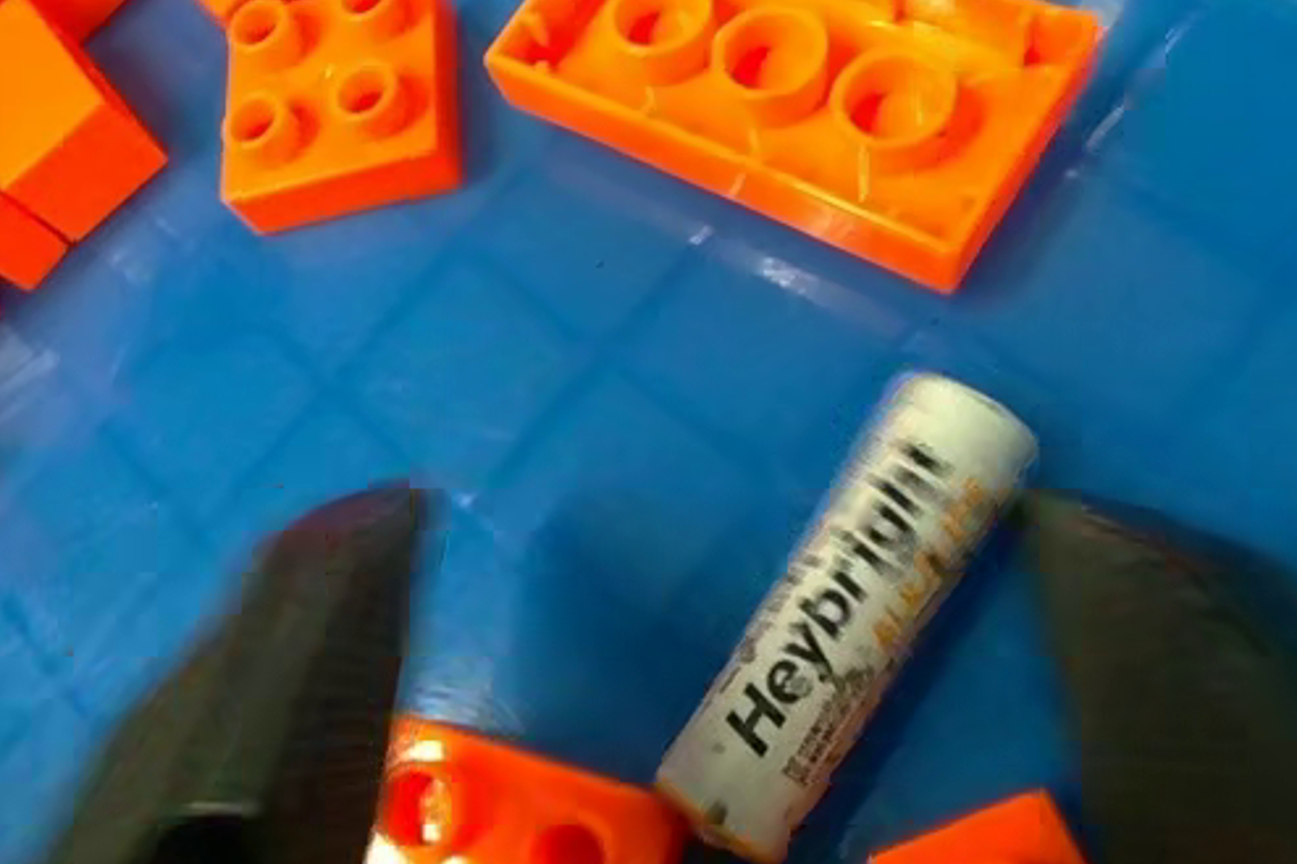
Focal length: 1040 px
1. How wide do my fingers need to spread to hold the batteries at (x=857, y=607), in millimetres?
Roughly 14 mm.
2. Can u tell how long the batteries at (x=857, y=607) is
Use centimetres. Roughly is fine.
Roughly 5 cm.
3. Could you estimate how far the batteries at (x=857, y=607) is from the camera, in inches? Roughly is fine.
Roughly 4 in.
